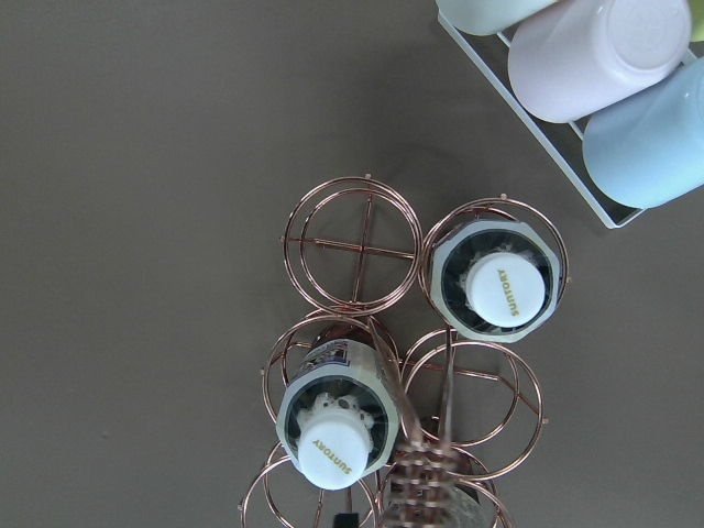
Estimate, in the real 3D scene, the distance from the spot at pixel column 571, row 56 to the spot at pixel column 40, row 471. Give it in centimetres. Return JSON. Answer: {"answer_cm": 53.1}
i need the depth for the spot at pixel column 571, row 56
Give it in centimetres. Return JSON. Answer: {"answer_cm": 28.2}
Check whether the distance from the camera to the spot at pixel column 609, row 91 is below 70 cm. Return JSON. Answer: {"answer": true}
